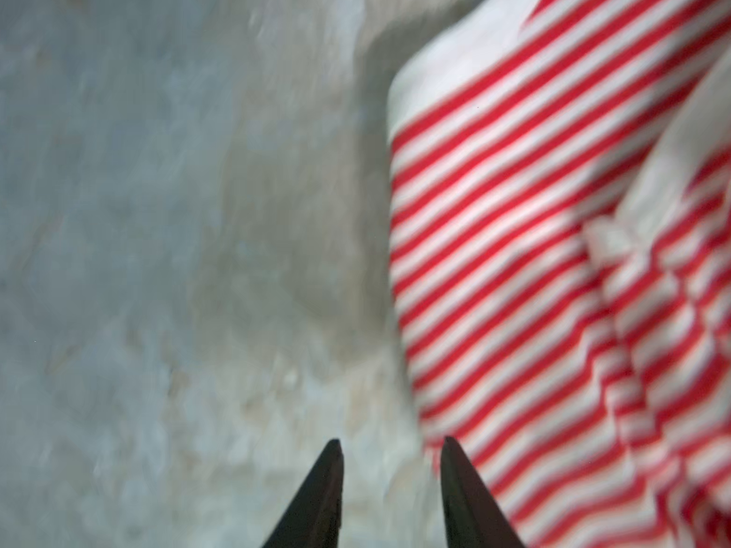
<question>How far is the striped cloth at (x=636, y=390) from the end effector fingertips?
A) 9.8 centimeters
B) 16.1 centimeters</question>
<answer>A) 9.8 centimeters</answer>
